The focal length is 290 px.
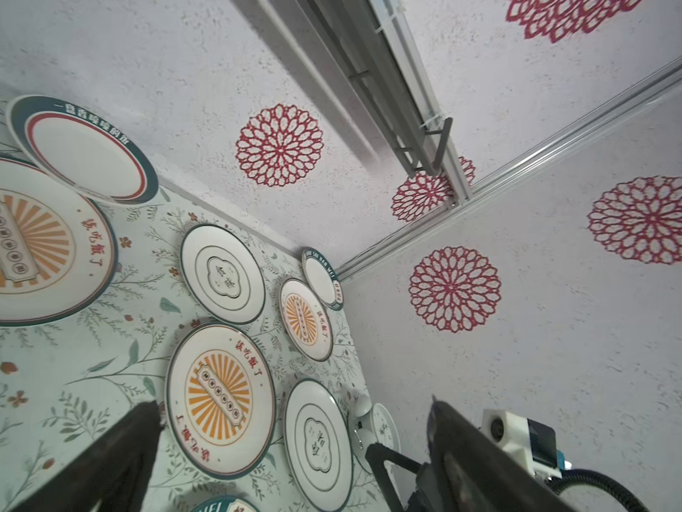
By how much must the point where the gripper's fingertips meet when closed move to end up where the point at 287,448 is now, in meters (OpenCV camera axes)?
(-0.063, 0.212, 0.317)

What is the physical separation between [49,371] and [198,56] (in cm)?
40.3

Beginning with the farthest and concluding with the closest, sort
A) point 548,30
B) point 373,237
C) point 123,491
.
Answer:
point 373,237 → point 548,30 → point 123,491

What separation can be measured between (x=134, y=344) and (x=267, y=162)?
38.4cm

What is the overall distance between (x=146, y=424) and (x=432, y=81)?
60.1cm

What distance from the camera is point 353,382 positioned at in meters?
0.690

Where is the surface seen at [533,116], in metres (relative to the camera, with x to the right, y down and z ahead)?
(0.399, -0.278, 0.684)

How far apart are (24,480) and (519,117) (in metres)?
0.895

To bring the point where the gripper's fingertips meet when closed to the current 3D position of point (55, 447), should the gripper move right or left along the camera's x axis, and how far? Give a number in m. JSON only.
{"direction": "left", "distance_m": 0.224}

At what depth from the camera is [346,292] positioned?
94.4 cm

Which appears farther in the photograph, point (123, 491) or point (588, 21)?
point (588, 21)

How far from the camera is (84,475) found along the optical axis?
0.055 meters

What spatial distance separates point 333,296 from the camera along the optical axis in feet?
2.641

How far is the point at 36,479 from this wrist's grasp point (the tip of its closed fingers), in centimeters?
26.8

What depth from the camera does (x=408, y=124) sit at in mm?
419

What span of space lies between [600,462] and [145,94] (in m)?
0.947

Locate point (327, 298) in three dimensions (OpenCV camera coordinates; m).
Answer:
(-0.043, 0.108, 0.774)

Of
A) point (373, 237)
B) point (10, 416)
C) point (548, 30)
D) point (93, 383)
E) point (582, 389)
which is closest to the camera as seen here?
point (10, 416)

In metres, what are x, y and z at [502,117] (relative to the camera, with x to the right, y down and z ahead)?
(0.327, -0.270, 0.656)

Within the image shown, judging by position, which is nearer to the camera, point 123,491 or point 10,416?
point 123,491

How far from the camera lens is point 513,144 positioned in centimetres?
73.8

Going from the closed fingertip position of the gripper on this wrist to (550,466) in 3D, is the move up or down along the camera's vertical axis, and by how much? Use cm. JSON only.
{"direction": "down", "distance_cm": 11.2}

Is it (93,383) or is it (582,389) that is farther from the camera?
(582,389)

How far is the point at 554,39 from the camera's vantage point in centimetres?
54.6

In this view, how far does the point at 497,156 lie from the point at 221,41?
2.157 feet

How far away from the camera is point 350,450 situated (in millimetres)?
540

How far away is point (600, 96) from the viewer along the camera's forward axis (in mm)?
695
